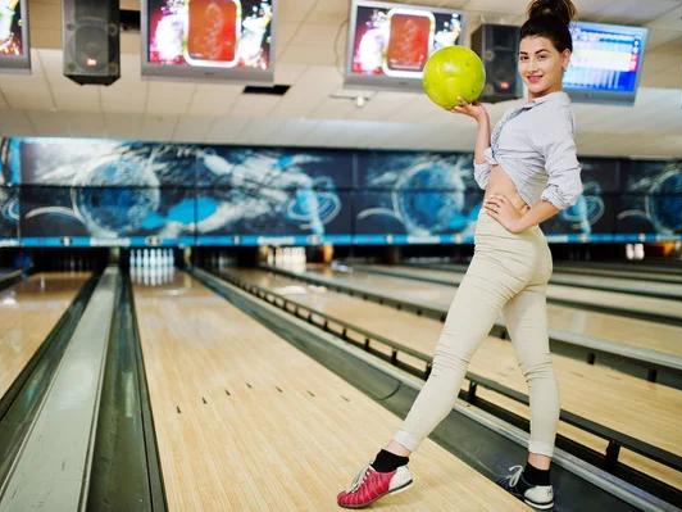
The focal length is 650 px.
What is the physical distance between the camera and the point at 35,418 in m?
2.34

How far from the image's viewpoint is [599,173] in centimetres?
1165

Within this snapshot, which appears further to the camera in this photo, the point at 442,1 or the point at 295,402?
the point at 442,1

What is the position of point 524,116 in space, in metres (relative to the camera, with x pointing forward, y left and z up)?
(1.53, -0.43, 0.33)

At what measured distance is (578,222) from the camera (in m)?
11.7

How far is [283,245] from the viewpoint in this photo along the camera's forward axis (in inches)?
411

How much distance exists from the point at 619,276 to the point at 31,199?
310 inches

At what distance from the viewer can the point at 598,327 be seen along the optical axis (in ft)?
13.6

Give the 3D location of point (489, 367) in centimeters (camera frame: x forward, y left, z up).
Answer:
(323, -73, -55)

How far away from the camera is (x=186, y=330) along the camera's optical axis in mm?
4432

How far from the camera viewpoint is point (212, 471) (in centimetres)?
188

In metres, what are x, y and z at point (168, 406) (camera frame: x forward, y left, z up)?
(2.57, 0.68, -0.59)

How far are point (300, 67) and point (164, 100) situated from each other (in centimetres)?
170

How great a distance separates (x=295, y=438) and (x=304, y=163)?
8502mm

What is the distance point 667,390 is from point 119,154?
27.6ft

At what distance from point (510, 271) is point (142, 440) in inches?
54.6

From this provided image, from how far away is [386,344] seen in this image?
3.68 metres

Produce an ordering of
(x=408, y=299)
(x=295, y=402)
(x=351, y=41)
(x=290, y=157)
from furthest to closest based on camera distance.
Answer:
(x=290, y=157) > (x=408, y=299) > (x=351, y=41) > (x=295, y=402)

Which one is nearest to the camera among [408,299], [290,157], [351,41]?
[351,41]

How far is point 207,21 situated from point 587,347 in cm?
277

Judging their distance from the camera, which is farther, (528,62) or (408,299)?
(408,299)

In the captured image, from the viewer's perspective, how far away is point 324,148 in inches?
414

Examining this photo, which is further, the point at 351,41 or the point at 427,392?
the point at 351,41
